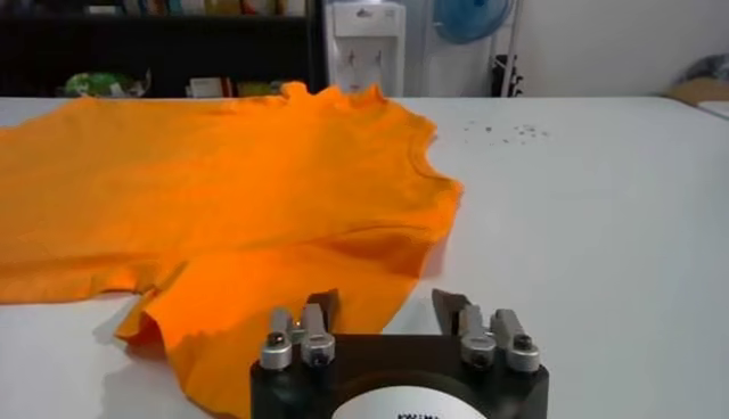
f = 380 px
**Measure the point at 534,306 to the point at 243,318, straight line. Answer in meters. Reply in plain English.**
Going straight from the point at 534,306 to the point at 243,318 covers 0.180 meters.

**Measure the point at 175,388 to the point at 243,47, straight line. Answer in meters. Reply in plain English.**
Going straight from the point at 175,388 to the point at 243,47 covers 1.803 meters.

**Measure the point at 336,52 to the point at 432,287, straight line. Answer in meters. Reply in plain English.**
Going straight from the point at 336,52 to the point at 432,287 covers 1.346 meters.

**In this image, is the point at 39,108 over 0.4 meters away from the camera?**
yes

